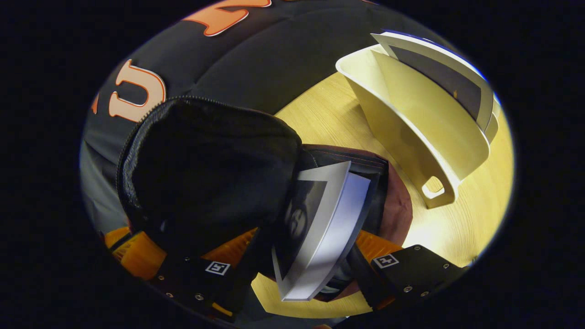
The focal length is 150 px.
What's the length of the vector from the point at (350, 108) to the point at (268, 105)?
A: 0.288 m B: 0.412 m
A
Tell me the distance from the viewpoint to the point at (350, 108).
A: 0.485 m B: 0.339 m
B
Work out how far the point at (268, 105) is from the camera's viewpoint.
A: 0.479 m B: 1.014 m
A
